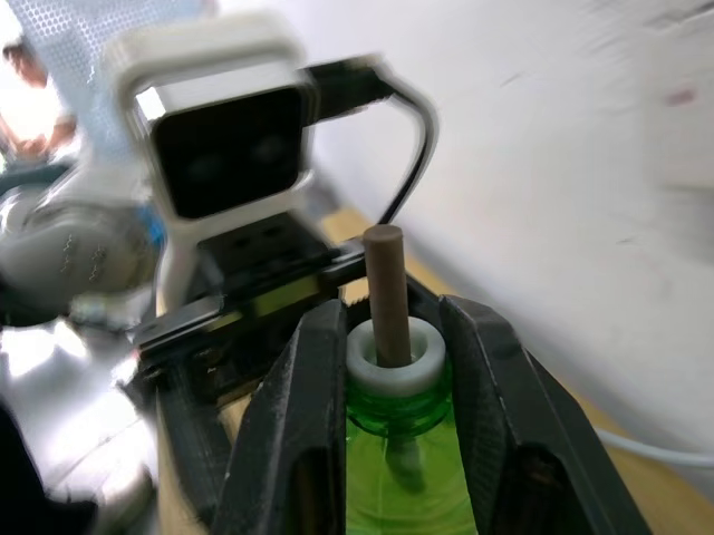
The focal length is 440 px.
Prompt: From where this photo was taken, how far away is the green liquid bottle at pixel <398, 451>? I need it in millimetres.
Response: approximately 90 mm

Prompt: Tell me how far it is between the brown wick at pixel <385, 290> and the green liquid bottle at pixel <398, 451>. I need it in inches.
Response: approximately 1.3 in

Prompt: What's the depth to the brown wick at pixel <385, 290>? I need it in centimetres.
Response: approximately 8.6 cm

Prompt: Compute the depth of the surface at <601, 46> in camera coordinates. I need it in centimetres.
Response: approximately 22.3 cm

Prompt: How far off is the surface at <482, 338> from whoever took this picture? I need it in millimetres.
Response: approximately 76 mm

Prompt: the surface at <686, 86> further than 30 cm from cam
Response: no

